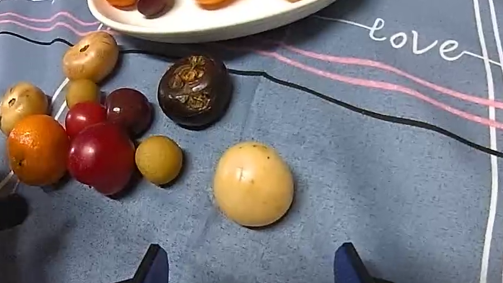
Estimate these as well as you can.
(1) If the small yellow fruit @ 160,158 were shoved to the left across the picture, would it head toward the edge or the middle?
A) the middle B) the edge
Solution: B)
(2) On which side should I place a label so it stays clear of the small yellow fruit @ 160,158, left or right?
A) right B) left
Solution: A)
